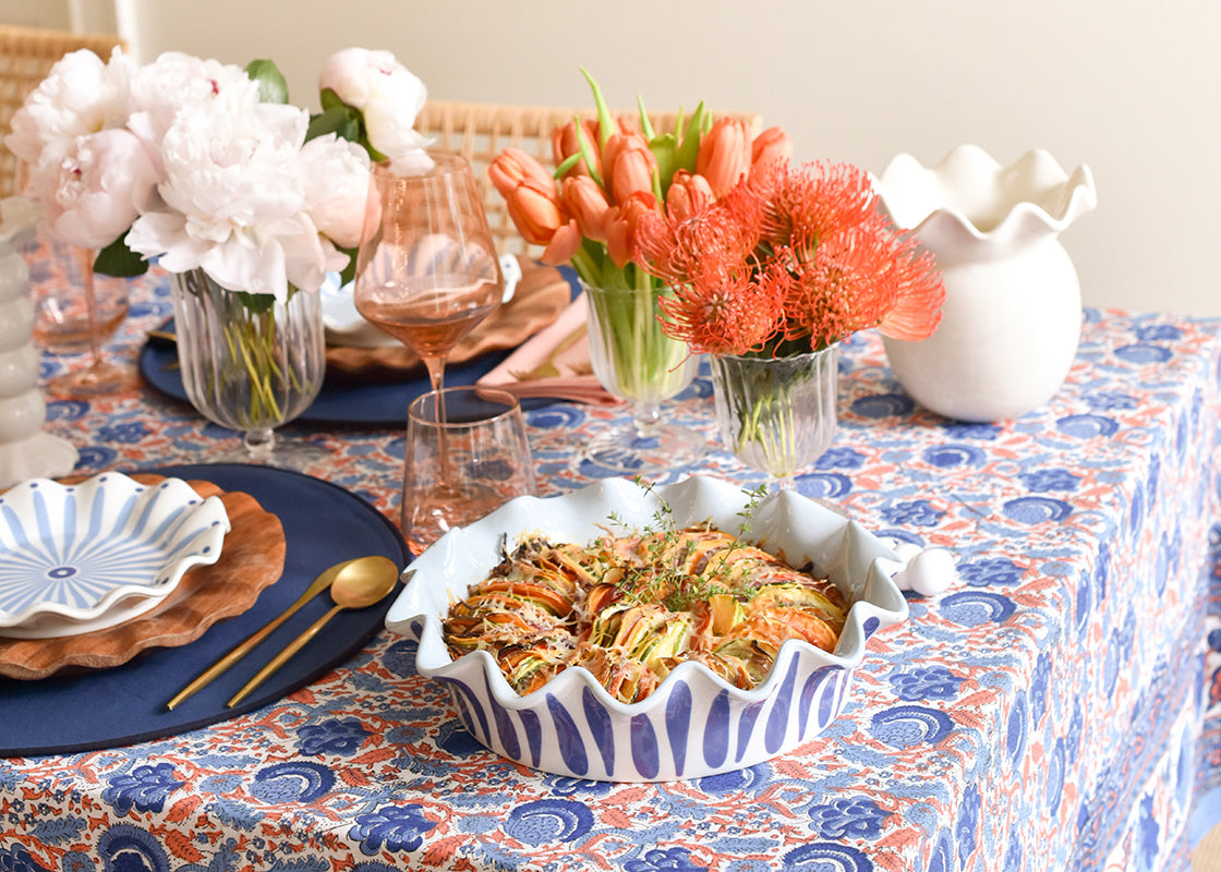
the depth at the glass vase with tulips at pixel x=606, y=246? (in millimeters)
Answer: 1440 mm
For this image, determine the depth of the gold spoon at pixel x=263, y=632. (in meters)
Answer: 1.259 m
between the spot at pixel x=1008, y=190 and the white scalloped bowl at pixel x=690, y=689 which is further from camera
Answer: the spot at pixel x=1008, y=190
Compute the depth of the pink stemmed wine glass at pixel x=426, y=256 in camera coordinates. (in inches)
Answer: 53.2 in
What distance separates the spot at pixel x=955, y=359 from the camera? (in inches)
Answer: 59.2 in
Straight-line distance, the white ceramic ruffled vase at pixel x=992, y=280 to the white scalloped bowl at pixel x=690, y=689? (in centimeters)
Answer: 54.2 cm
